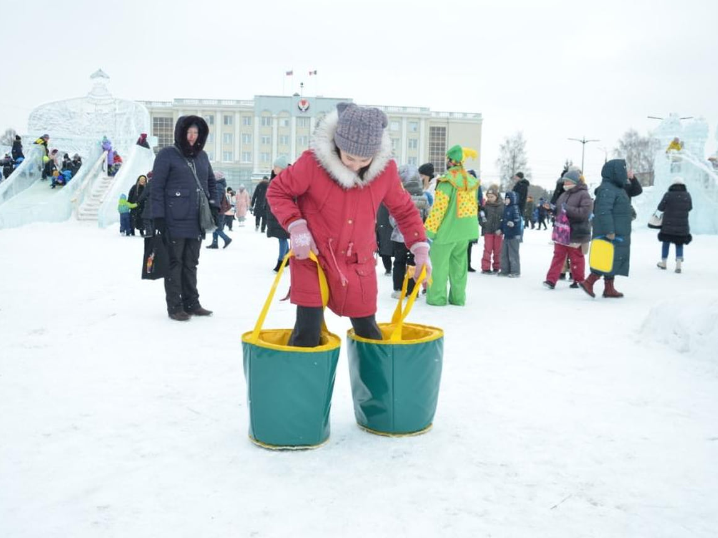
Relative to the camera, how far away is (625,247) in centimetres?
810

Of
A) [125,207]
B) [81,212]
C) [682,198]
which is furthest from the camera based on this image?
[81,212]

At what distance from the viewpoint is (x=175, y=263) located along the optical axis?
232 inches

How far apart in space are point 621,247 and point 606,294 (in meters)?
0.62

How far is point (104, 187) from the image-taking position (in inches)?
924

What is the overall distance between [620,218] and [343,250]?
6102mm

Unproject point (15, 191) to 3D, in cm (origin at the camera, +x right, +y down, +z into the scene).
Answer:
(-1287, -291, 2314)

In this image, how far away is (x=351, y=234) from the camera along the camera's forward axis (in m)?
3.07

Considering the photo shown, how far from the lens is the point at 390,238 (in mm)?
8287

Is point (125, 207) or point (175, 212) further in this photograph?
point (125, 207)

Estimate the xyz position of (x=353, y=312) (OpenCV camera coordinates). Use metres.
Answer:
(-0.03, 0.22, 3.12)

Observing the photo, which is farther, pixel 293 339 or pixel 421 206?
pixel 421 206

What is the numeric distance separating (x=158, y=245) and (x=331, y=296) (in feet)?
10.5

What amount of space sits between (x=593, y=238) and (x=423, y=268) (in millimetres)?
5686

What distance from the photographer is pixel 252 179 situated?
73010 millimetres

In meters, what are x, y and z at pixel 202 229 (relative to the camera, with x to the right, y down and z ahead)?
(-1.50, -0.38, 6.00)

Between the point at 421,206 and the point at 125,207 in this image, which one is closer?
the point at 421,206

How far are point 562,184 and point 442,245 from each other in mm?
4401

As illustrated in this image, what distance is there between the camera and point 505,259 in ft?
34.3

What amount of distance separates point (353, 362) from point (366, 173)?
0.97 m

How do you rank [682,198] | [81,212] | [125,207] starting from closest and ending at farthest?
[682,198]
[125,207]
[81,212]

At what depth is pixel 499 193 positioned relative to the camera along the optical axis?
11.1 m

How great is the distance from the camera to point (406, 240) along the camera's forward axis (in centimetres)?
337
